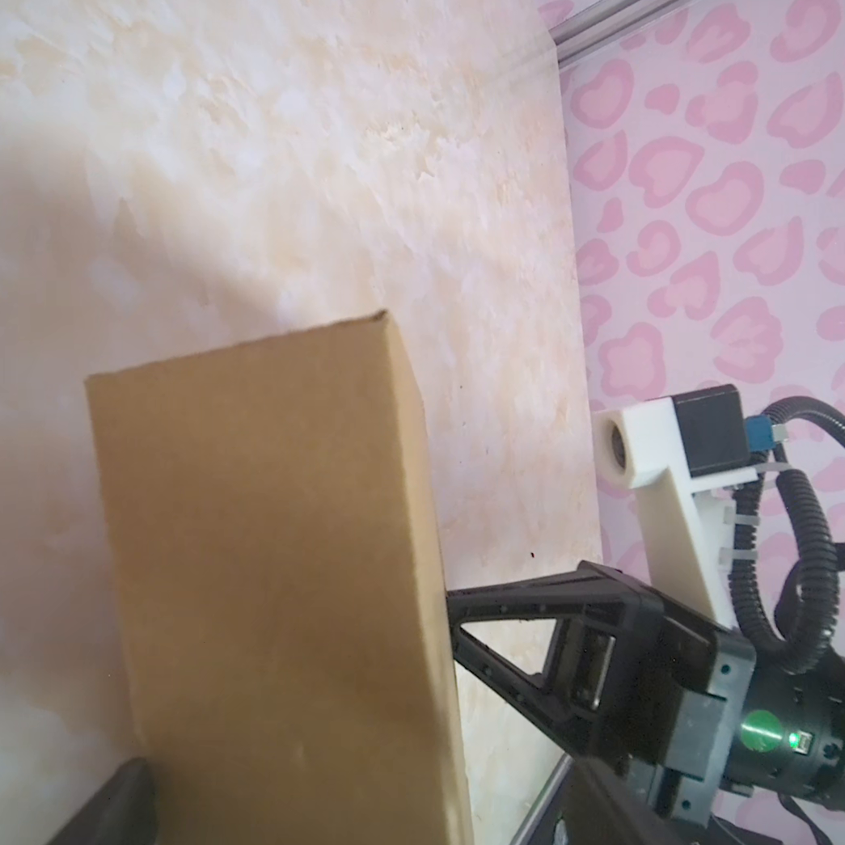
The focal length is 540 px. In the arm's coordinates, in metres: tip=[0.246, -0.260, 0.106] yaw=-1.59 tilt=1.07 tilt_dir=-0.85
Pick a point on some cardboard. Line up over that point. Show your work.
Cardboard: pixel (259, 445)
Where the gripper would land: (355, 795)
Offset right in the picture ≈ -0.025 m
Offset up in the picture ≈ 0.054 m
Picture right, in the arm's axes = (cos(yaw), sin(yaw)) = (cos(-1.59), sin(-1.59)) = (-0.019, -1.000)
Picture up, in the arm's axes = (-sin(yaw), cos(yaw)) = (1.000, -0.019)
Move = offset right × picture right + offset up × picture up = -0.025 × (-0.019, -1.000) + 0.054 × (1.000, -0.019) = (0.054, 0.024) m
New position = tip + move = (0.246, -0.260) + (0.054, 0.024) = (0.300, -0.236) m
Length of the move = √(0.054² + 0.024²) = 0.059 m
Lined up already (within 0.02 m)? 0.059 ≥ 0.02, so no
